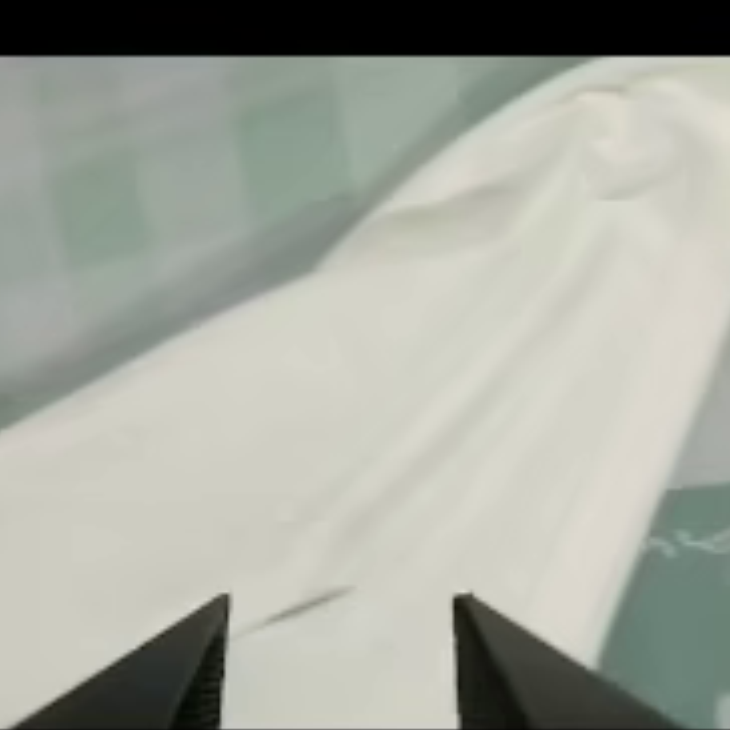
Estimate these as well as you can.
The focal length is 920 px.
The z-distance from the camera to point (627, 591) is 341 mm.
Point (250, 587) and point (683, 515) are 174 mm apart.
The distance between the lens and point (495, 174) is 339 mm.
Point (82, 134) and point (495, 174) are 172 mm apart.
